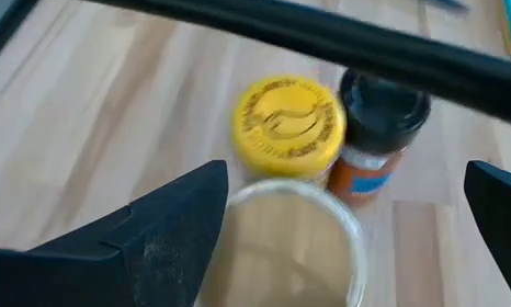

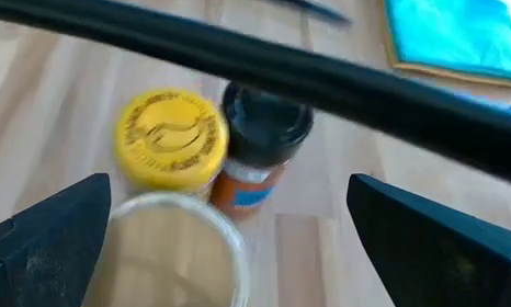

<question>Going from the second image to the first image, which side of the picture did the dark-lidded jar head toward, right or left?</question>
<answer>right</answer>
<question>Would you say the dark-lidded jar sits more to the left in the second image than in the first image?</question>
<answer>yes</answer>
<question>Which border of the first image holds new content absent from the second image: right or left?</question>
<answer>left</answer>
